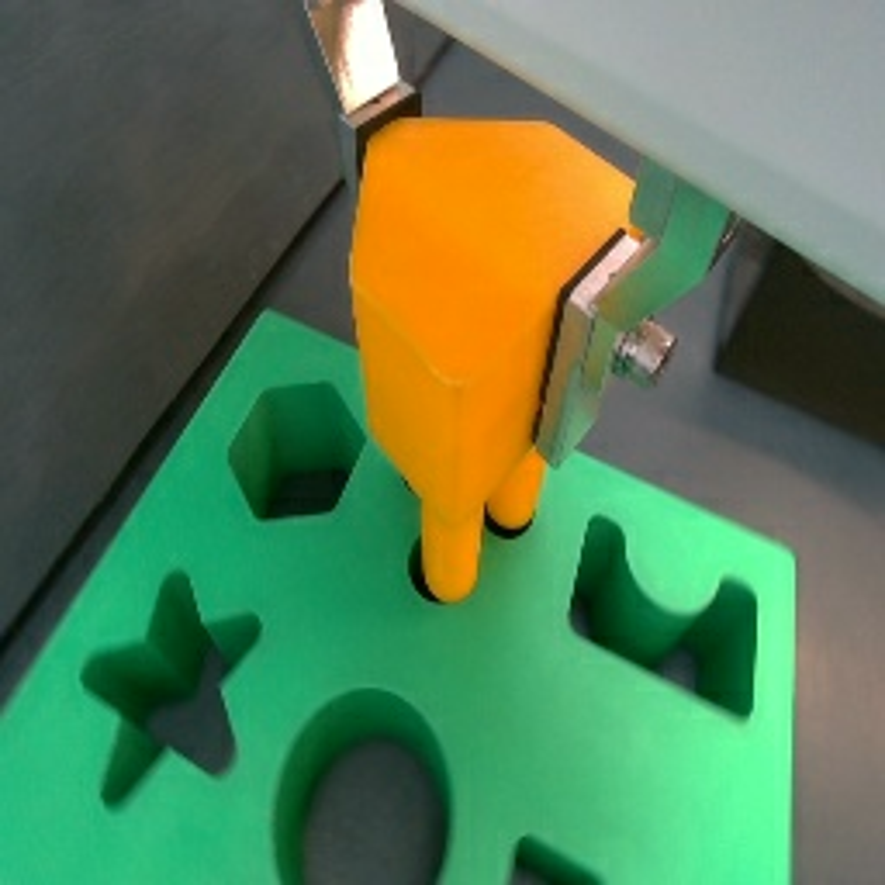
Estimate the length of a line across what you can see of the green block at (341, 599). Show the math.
Physical span: about 24.8 cm
Opposite edges: (77, 599), (793, 599)
Span in pixels = 793 - 77 = 716 px
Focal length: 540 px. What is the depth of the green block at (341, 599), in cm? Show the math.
Distance = focal length * physical span / span in pixels = 540 * 24.8 / 716 = 18.7 cm
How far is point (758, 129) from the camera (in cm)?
6.1
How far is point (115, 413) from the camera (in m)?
0.26
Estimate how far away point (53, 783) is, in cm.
15.8
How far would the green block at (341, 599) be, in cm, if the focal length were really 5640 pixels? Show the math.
Distance = focal length * physical span / span in pixels = 5640 * 24.8 / 716 = 195.4 cm
